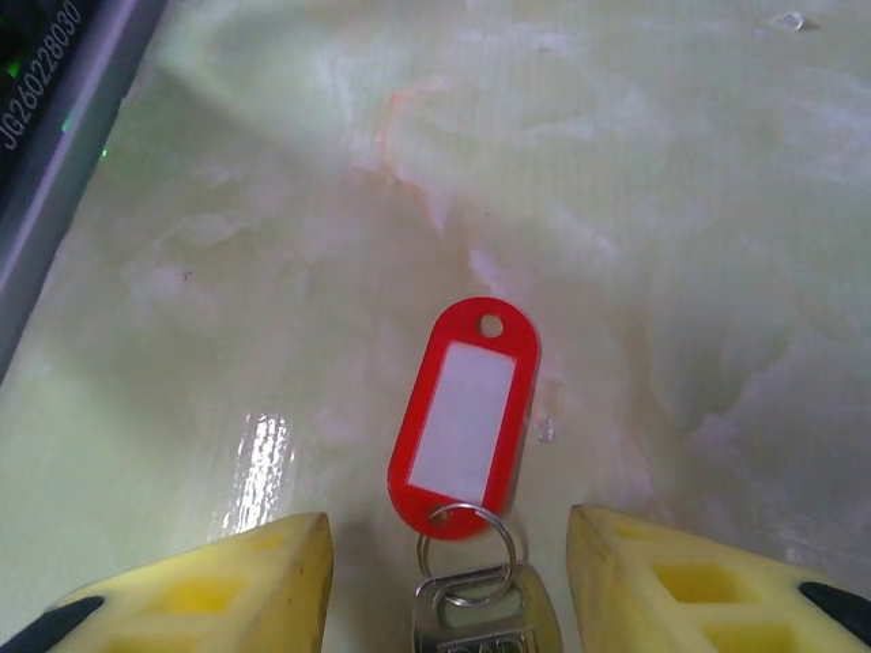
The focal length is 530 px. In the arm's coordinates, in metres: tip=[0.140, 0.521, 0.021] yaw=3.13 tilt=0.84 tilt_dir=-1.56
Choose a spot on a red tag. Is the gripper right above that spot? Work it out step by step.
Red tag: at (463, 415)
Going straight down, the gripper lands at: (449, 535)
Offset right in the picture ≈ 0.003 m
Offset up in the picture ≈ 0.021 m
Picture right, in the arm's axes = (cos(yaw), sin(yaw)) = (cos(3.13), sin(3.13)) = (-1.000, 0.012)
Picture up, in the arm's axes = (-sin(yaw), cos(yaw)) = (-0.012, -1.000)
Move = offset right × picture right + offset up × picture up = 0.003 × (-1.000, 0.012) + 0.021 × (-0.012, -1.000) = (-0.003, -0.021) m
Target = tip + move = (0.140, 0.521) + (-0.003, -0.021) = (0.137, 0.500) m
Length of the move = √((-0.003)² + (-0.021)²) = 0.021 m
Lined up (within 0.02 m)? 0.021 ≥ 0.02, so no
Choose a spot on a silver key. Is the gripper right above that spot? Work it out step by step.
Silver key: at (486, 625)
Going straight down, the gripper lands at: (449, 535)
Offset right in the picture ≈ 0.005 m
Offset up in the picture ≈ -0.015 m
Picture right, in the arm's axes = (cos(yaw), sin(yaw)) = (cos(3.13), sin(3.13)) = (-1.000, 0.012)
Picture up, in the arm's axes = (-sin(yaw), cos(yaw)) = (-0.012, -1.000)
Move = offset right × picture right + offset up × picture up = 0.005 × (-1.000, 0.012) + (-0.015) × (-0.012, -1.000) = (-0.005, 0.015) m
Target = tip + move = (0.140, 0.521) + (-0.005, 0.015) = (0.135, 0.536) m
Length of the move = √((-0.005)² + 0.015²) = 0.016 m
Lined up (within 0.02 m)? 0.016 < 0.02, so yes
